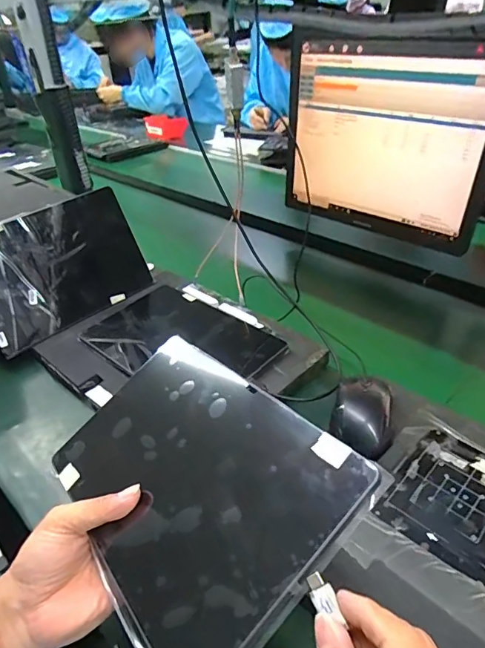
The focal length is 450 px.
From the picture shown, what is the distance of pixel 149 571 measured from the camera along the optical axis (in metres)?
0.283

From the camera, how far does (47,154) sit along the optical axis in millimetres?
1439

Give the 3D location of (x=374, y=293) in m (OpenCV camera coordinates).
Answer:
(0.265, -0.059, 0.923)

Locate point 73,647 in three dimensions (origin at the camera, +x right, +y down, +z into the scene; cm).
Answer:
(-31.6, 60.6, 79.7)

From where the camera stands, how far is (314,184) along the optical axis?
884 millimetres

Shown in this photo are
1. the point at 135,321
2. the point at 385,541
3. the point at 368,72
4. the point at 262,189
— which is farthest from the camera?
the point at 262,189

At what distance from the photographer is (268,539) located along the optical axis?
0.877 ft

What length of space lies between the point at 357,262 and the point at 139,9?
1.463m

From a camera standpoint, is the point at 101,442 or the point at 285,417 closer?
the point at 285,417

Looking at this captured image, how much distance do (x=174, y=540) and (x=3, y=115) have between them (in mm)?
1604

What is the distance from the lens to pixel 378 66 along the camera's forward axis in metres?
0.738

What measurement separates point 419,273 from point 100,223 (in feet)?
1.885

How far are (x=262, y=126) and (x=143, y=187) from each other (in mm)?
607

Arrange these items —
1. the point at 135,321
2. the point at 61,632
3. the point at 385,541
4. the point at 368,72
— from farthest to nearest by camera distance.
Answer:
the point at 368,72 > the point at 135,321 > the point at 385,541 > the point at 61,632

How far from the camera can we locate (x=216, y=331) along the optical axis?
2.054ft

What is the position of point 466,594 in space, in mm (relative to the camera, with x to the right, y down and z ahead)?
(175, 213, 347)

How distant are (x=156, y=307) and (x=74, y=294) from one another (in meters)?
0.757

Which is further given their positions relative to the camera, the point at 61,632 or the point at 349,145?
the point at 349,145

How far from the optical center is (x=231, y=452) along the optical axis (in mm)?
326

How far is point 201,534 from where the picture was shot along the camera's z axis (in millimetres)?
288

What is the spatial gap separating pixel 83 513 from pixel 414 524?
281 mm

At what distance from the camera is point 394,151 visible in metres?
0.720
